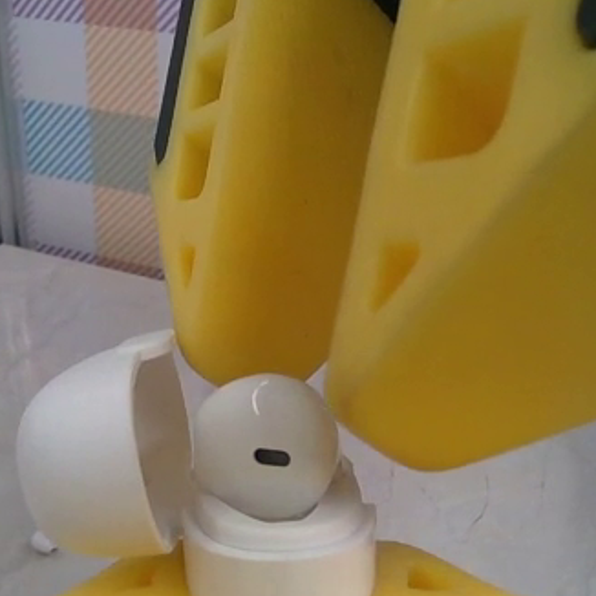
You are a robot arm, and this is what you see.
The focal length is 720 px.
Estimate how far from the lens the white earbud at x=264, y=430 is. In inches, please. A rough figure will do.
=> 3
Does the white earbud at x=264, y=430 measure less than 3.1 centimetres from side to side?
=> yes
